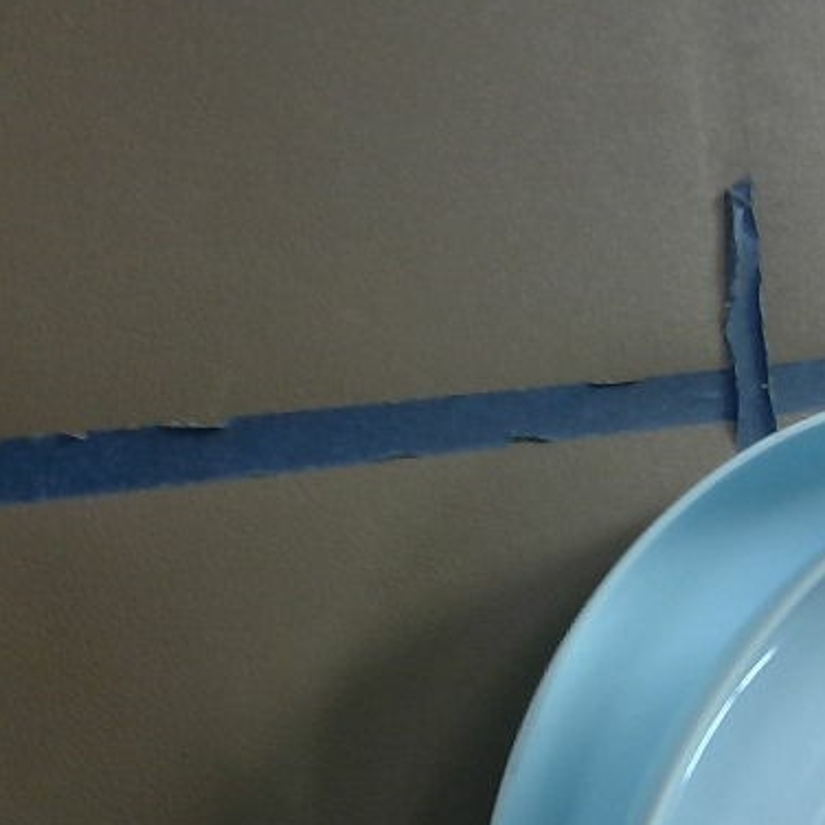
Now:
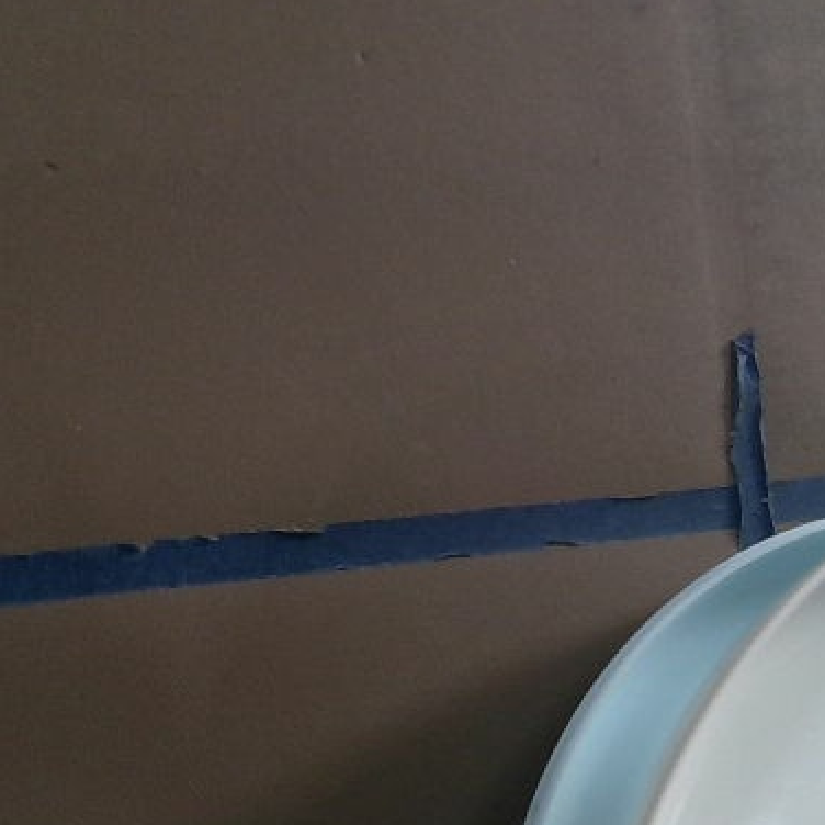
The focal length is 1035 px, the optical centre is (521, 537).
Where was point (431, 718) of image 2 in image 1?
[375, 660]
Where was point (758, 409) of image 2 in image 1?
[756, 275]
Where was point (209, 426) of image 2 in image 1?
[68, 286]
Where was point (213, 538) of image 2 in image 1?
[81, 436]
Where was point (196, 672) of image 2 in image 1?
[66, 613]
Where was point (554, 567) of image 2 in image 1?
[521, 468]
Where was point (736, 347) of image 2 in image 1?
[731, 198]
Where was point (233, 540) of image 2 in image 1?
[108, 439]
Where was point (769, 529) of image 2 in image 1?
[768, 422]
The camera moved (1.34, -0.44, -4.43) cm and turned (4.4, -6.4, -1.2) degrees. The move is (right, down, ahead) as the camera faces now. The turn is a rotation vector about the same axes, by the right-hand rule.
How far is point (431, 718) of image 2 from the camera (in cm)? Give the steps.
In image 1: (375, 660)
Lens distortion: small
Without the rotation = (375, 660) rotated by (-4.4, 6.4, 1.2) degrees = (487, 738)
Parallax in x = 487 - 431 = 56 px
Pixels from centre = 487 - 521 = -34 px
Depth = (focal length × move right - pixels from centre × move ahead) / parallax = (1035 × 1.34 - (-34) × (-4.43)) / 56 = (1386.9 - 150.62) / 56 = 1236.28 / 56 = 22.1 cm
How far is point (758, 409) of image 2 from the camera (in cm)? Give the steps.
In image 1: (756, 275)
Lens distortion: small
Without the rotation = (756, 275) rotated by (-4.4, 6.4, 1.2) degrees = (881, 357)
Parallax in x = 881 - 758 = 123 px
Pixels from centre = 881 - 521 = 360 px
Depth = (focal length × move right - pixels from centre × move ahead) / parallax = (1035 × 1.34 - 360 × (-4.43)) / 123 = (1386.9 - (-1594.8)) / 123 = 2981.7 / 123 = 24.2 cm
